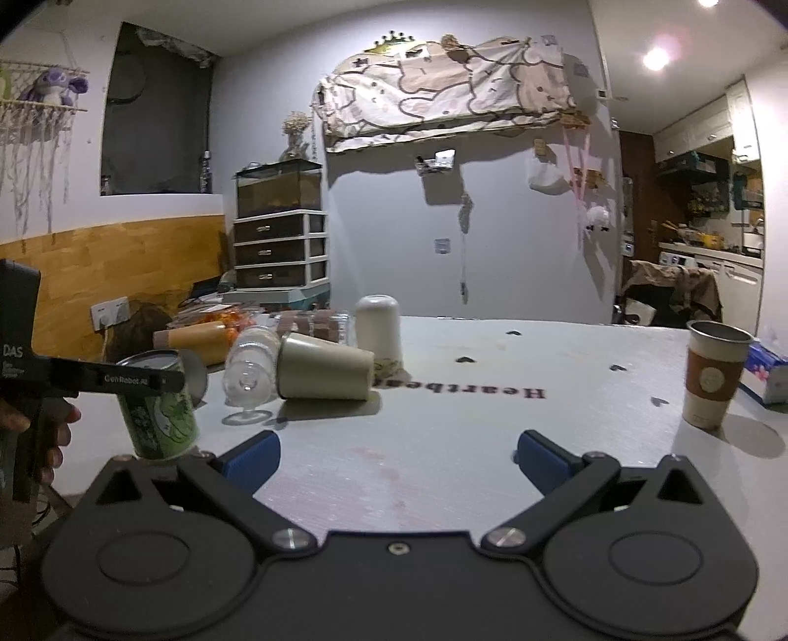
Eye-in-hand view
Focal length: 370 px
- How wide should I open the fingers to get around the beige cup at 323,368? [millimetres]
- Approximately 65 millimetres
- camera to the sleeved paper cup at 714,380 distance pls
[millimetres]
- Approximately 266 millimetres
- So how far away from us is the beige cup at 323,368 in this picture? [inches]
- Approximately 15.5 inches
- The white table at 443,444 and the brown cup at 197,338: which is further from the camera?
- The brown cup
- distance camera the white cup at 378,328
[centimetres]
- Approximately 47.4 centimetres
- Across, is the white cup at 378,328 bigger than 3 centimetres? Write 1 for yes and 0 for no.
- 1
